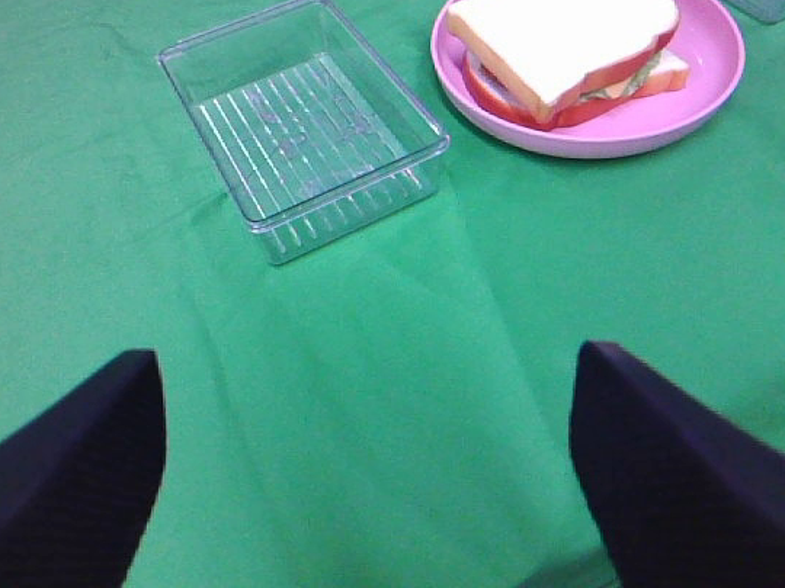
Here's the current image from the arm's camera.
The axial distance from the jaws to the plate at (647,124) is 368mm.
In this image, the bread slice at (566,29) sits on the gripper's right.
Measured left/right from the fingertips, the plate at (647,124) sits 195mm to the right.
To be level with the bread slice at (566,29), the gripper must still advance 393mm.
